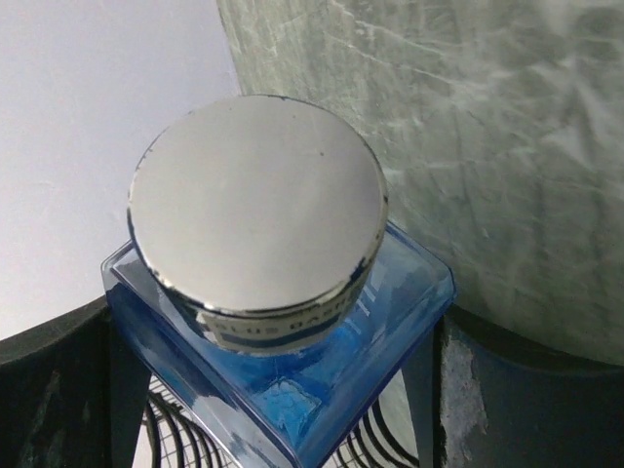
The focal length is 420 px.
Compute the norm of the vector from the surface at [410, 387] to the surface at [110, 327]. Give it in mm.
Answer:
about 80 millimeters
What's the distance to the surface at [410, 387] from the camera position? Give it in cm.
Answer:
about 11.7 centimeters
